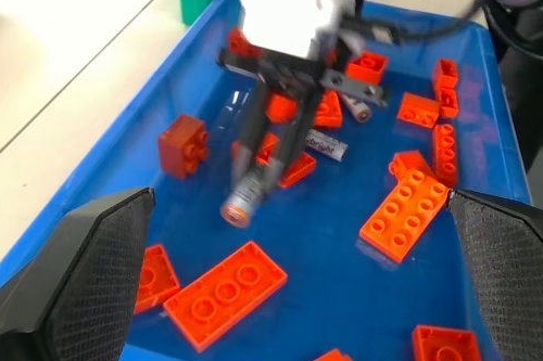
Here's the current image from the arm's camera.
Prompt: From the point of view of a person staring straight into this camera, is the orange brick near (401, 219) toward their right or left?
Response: left

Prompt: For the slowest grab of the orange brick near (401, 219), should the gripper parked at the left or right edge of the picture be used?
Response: left

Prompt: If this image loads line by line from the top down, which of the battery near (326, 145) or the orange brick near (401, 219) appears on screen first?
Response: the battery

